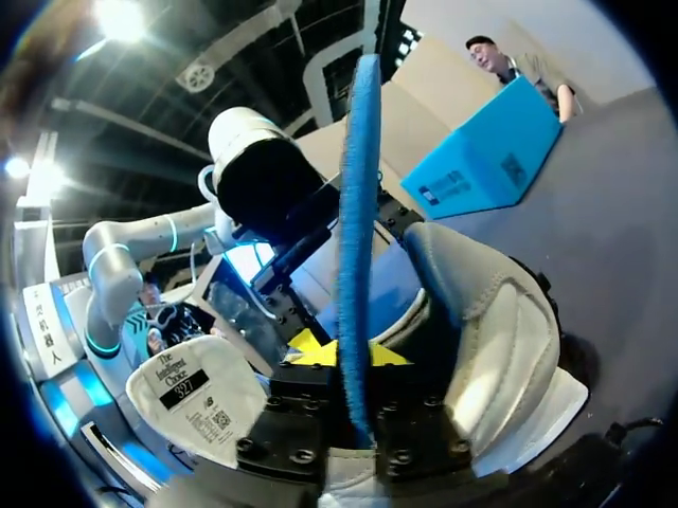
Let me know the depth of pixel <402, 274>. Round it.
0.46 metres
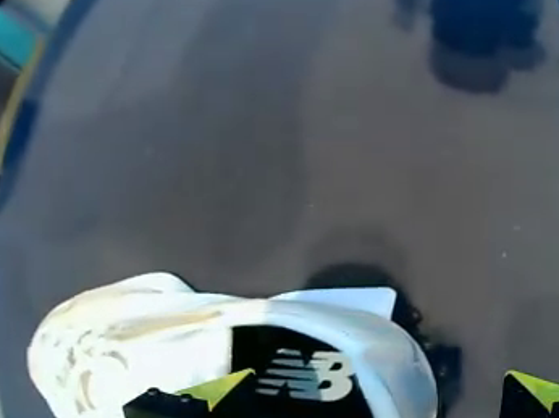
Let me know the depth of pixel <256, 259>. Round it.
0.22 metres
